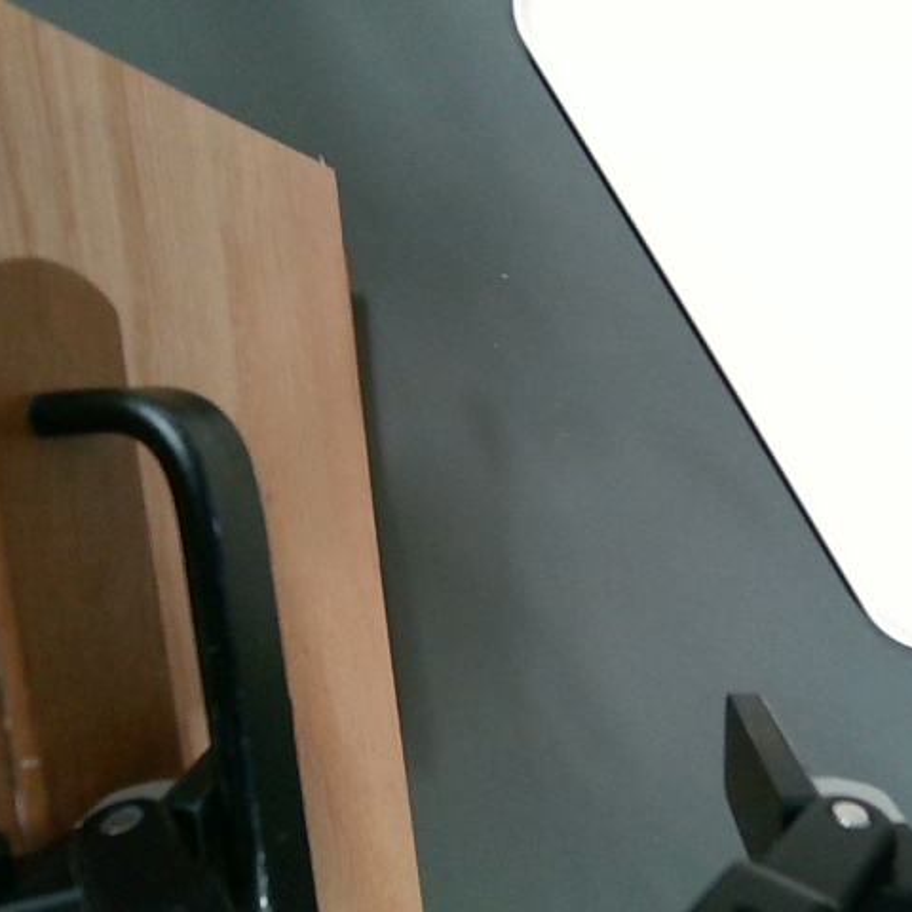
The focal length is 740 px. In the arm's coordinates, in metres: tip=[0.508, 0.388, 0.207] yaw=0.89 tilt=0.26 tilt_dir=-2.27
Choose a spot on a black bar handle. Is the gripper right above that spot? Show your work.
Black bar handle: at (236, 627)
Going straight down, the gripper lands at: (646, 506)
Gap right in the image ≈ -0.020 m
Gap up in the image ≈ 0.035 m (measured parallel to the ground, though from here the point appears below the landing spot)
Image right, in the arm's axes = (cos(yaw), sin(yaw)) = (cos(0.89), sin(0.89)) = (0.629, 0.777)
Image up, in the arm's axes = (-sin(yaw), cos(yaw)) = (-0.777, 0.629)
Move = gap right * image right + gap up * image up = -0.020 * (0.629, 0.777) + 0.035 * (-0.777, 0.629) = (-0.040, 0.006) m
Goal = tip + move = (0.508, 0.388) + (-0.040, 0.006) = (0.468, 0.394) m
Length of the move = sqrt((-0.040)^2 + 0.006^2) = 0.040 m
Lined up (within 0.02 m)? 0.040 >= 0.02, so no
